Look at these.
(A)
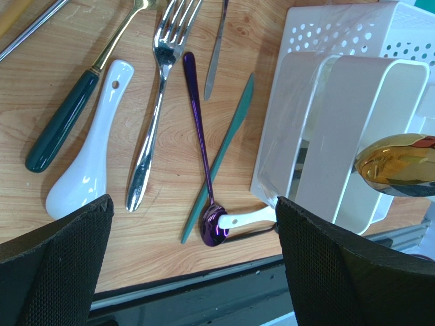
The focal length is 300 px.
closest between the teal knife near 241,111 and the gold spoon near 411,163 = gold spoon
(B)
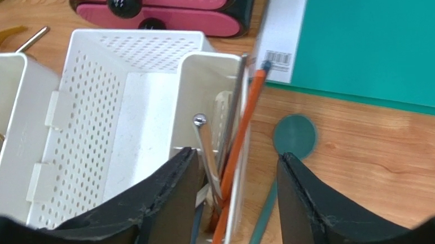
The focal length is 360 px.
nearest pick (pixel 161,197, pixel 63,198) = pixel 161,197
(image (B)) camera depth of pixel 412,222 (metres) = 0.31
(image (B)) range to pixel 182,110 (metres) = 0.24
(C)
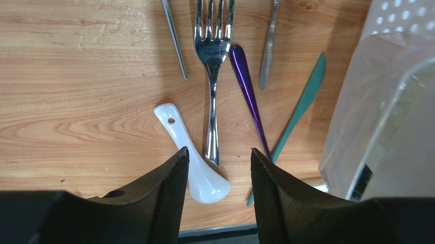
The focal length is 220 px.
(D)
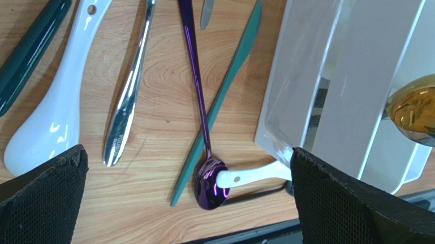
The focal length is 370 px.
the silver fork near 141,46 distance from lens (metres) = 0.25
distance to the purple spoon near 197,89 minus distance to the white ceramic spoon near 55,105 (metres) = 0.07
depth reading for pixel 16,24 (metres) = 0.20
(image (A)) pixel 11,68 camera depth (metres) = 0.18
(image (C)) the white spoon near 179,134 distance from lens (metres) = 0.20
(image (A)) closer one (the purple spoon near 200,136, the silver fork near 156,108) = silver fork
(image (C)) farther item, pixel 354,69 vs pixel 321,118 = pixel 321,118
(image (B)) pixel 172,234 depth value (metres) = 0.10
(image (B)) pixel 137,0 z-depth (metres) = 0.32
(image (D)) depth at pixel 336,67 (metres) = 0.23
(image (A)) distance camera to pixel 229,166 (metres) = 0.32
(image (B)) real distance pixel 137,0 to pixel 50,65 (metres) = 0.18
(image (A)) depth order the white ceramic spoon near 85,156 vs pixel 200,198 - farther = pixel 200,198
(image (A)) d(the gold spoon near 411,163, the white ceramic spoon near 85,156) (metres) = 0.21
